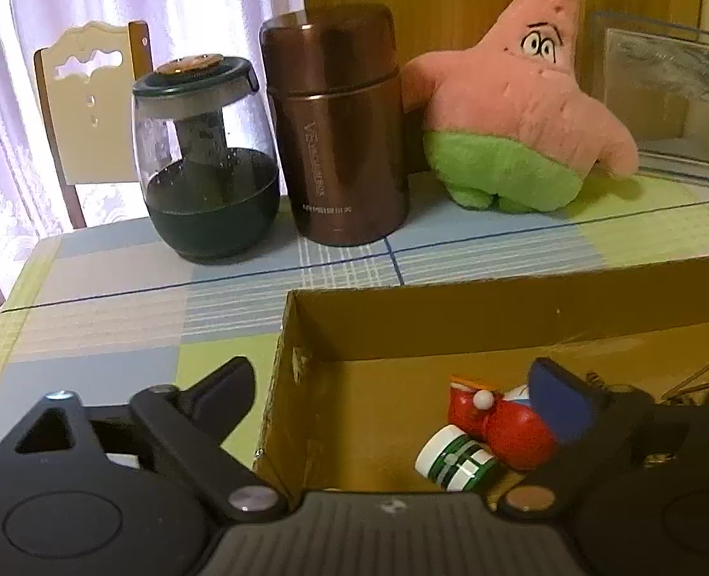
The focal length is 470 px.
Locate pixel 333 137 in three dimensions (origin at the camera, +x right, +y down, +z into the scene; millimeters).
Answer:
(-17, -116, 353)

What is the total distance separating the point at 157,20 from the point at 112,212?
0.534 metres

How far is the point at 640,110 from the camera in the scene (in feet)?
1.370

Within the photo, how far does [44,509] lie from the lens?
5.3 cm

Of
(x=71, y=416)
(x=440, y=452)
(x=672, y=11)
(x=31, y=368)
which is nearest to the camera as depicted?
(x=71, y=416)

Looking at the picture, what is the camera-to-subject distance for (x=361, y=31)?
314 mm

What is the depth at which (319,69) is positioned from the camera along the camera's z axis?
0.322 m

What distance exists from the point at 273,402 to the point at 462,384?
97mm

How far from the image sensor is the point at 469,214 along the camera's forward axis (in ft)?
1.385

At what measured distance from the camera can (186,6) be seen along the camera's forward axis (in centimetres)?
102.6

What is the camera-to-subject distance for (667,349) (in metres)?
0.271

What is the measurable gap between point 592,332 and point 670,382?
6.5 cm

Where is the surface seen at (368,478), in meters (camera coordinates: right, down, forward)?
(0.006, 0.103, 0.241)

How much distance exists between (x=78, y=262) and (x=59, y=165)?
83.9 cm

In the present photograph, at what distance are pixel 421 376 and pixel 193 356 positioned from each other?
6.29 inches

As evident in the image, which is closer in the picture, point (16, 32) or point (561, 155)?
point (561, 155)

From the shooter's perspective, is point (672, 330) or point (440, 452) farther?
point (672, 330)

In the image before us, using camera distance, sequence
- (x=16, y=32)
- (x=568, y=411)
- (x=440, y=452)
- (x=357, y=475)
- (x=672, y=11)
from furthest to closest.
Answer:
(x=16, y=32), (x=672, y=11), (x=357, y=475), (x=440, y=452), (x=568, y=411)

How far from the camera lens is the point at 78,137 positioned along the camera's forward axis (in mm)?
968

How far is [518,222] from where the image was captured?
1.332ft

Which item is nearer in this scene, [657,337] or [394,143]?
[657,337]

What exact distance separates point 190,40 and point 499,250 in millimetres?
1095

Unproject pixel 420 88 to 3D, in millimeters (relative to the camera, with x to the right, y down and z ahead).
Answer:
(57, -177, 391)
